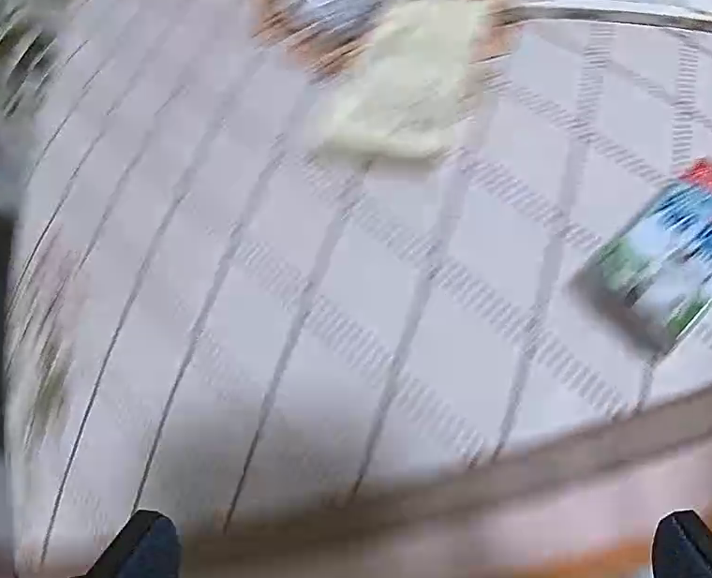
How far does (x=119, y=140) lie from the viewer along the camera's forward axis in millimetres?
392

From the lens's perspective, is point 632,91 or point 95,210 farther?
point 95,210

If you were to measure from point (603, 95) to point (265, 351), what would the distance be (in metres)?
0.237

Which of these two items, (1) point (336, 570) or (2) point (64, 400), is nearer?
(1) point (336, 570)

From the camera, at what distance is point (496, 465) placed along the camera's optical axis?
23.4 centimetres

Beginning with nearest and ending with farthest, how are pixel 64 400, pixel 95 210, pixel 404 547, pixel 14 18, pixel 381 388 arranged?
pixel 404 547 → pixel 381 388 → pixel 64 400 → pixel 95 210 → pixel 14 18

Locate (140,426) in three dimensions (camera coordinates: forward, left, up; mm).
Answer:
(291, 119, -72)

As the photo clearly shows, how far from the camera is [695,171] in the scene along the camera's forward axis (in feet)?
0.863

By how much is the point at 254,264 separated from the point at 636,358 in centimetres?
20.1

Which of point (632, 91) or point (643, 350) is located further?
point (632, 91)

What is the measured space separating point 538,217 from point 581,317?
57 mm

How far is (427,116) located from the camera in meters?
0.322

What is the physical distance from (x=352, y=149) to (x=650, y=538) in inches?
10.02

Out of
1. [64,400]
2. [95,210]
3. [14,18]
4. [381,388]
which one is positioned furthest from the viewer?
[14,18]

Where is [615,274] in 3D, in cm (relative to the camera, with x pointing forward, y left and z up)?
(25.4, -12.2, 0.9)

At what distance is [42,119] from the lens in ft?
1.450

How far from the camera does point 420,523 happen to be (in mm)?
232

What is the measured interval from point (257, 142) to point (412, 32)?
12.5 centimetres

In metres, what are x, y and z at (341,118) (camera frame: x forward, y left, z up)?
(0.338, 0.010, 0.103)

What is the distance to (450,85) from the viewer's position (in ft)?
1.074

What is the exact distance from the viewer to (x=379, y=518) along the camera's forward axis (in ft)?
0.782

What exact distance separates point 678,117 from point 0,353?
3.691ft

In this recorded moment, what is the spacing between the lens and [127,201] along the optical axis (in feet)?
1.187
